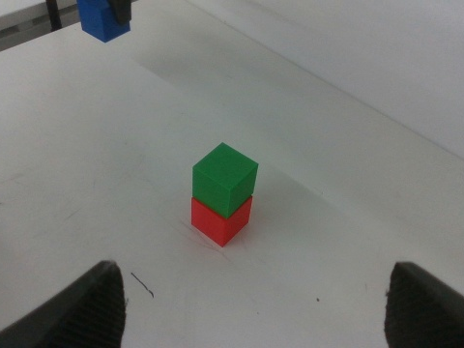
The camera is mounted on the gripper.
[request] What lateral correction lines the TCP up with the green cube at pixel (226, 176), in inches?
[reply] 0.6 in left.
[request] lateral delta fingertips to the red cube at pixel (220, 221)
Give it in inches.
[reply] 0.8 in left.
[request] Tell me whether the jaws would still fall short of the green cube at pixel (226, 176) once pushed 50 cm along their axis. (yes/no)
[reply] No.
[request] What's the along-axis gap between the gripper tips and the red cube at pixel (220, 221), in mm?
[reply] ~333 mm.
